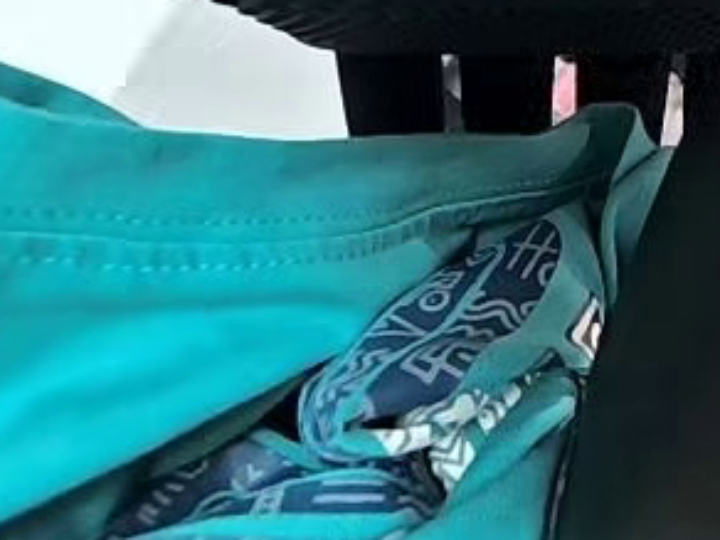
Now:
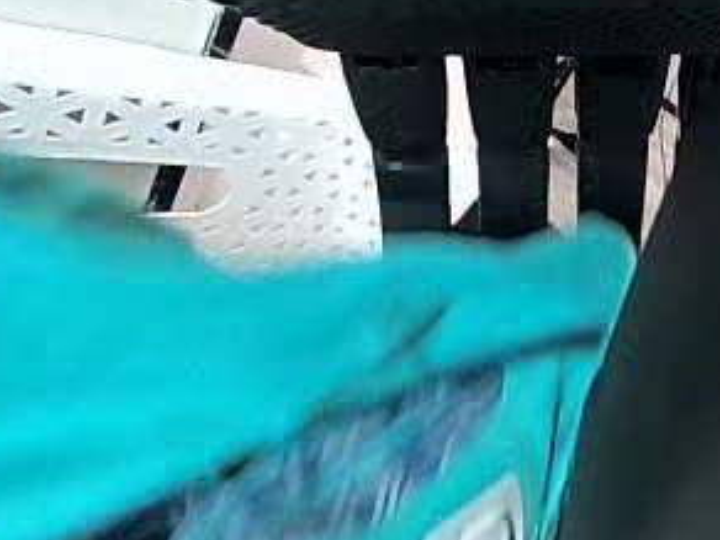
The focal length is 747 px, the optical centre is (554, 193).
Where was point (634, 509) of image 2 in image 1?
on the gripper
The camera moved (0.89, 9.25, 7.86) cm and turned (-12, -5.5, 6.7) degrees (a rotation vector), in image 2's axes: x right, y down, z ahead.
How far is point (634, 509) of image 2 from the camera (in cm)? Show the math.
Same point in image 1: it moves with the camera, so can't triangulate
Depth: about 6.9 cm
